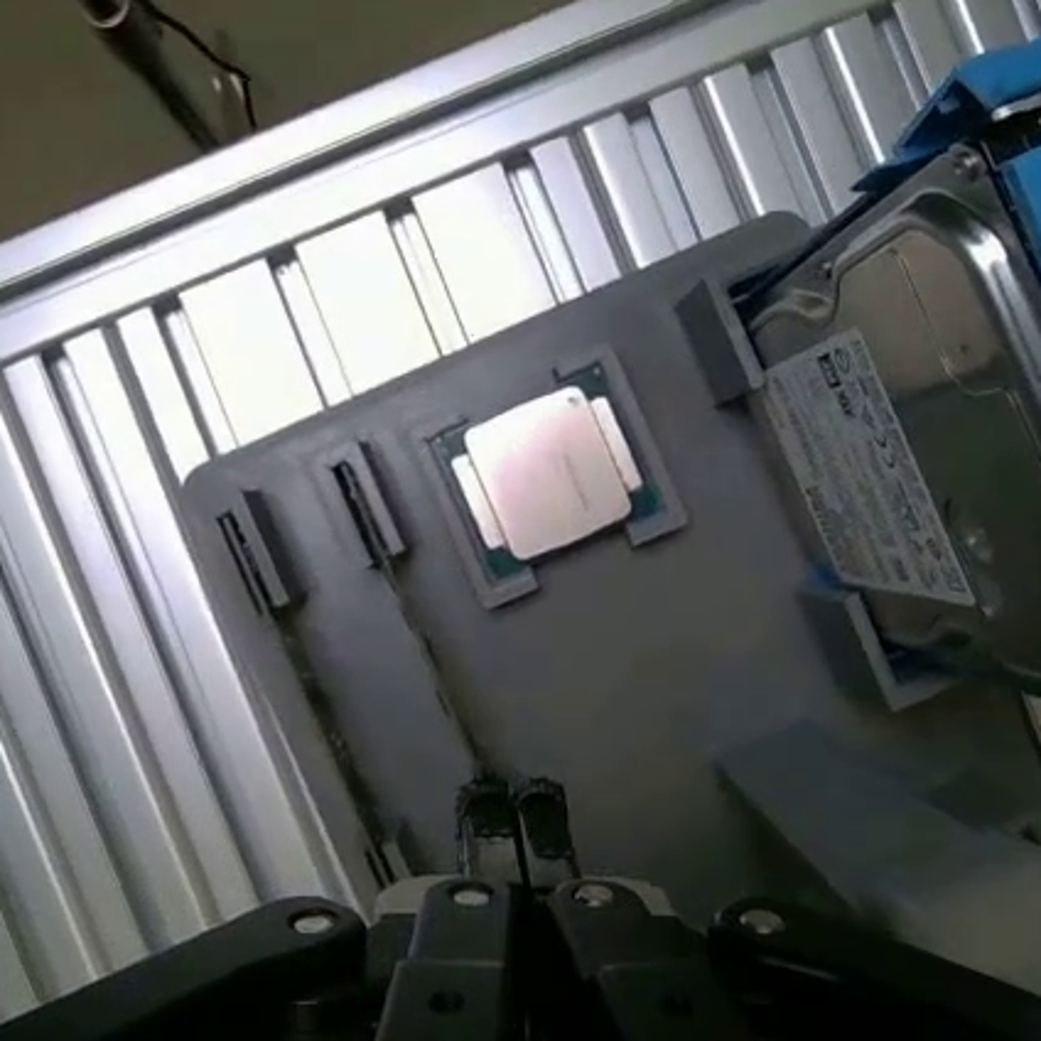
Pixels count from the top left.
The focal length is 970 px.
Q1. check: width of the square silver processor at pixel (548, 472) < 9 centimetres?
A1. yep

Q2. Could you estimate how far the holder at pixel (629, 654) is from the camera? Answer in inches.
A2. 11.4 inches

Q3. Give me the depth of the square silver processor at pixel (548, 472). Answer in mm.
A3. 276 millimetres

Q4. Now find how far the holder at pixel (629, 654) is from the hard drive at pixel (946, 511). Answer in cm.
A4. 11.7 centimetres

